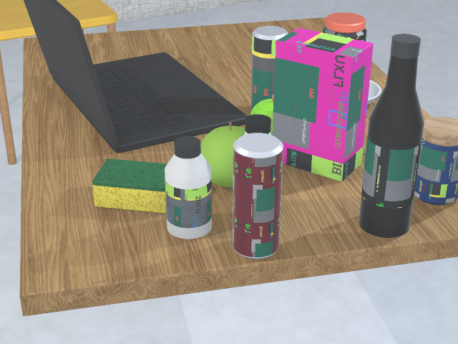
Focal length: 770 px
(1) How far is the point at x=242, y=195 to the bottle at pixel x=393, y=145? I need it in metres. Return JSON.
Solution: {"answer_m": 0.17}
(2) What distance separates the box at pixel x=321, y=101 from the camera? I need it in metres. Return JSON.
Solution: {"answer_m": 0.98}
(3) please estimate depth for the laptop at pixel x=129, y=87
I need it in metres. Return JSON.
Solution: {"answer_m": 1.25}
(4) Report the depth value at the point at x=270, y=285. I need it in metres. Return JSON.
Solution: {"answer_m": 2.02}
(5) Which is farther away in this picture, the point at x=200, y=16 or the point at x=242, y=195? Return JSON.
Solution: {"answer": "point at x=200, y=16"}
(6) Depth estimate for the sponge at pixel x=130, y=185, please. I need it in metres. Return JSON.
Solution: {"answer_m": 0.93}
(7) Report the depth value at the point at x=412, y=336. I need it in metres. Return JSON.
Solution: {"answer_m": 1.85}
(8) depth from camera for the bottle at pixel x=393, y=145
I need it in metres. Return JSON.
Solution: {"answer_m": 0.84}
